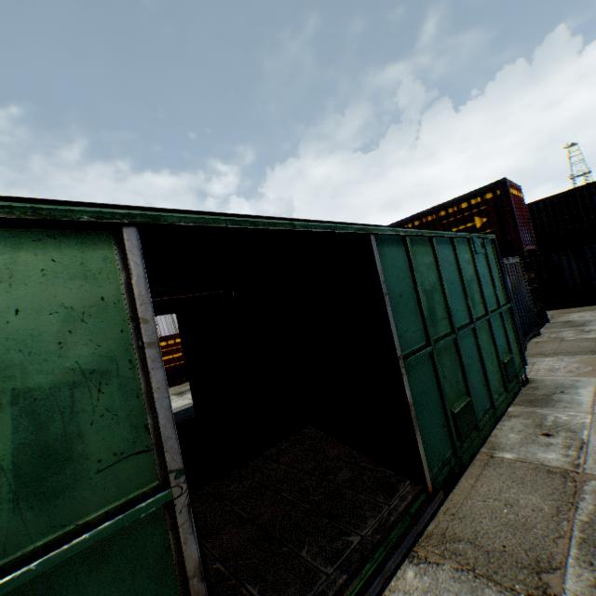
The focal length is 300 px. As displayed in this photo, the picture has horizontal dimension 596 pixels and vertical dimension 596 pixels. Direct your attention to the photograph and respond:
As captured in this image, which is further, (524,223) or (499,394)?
(524,223)

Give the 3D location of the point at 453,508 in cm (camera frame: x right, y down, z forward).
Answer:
(186, 251, 355)

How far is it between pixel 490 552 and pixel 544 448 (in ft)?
7.35

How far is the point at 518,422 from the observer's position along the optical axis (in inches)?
205

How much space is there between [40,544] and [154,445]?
56 cm

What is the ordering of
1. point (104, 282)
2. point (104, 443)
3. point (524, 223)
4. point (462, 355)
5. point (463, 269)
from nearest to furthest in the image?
point (104, 443) → point (104, 282) → point (462, 355) → point (463, 269) → point (524, 223)

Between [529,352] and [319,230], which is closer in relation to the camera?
[319,230]

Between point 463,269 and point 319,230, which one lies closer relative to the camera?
point 319,230

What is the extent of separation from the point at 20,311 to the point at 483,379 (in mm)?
6019

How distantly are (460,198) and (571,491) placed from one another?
1153 cm

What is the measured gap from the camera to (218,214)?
224 centimetres

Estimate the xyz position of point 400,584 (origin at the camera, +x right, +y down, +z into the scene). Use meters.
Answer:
(0.96, 2.67, 2.78)

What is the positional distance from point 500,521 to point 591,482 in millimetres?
1308

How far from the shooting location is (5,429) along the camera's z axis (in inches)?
52.7

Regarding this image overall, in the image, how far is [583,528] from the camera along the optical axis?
2.94m

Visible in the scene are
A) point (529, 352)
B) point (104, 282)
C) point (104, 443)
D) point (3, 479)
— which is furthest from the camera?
point (529, 352)

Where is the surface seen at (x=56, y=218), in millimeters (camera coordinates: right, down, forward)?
(-1247, -411, 1538)

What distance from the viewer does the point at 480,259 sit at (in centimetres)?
622

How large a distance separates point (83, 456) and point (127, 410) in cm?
27

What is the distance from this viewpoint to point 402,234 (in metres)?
3.99

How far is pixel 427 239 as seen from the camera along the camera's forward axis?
467cm

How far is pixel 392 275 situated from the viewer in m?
3.78

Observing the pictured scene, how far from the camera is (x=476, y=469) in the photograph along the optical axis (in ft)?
13.7
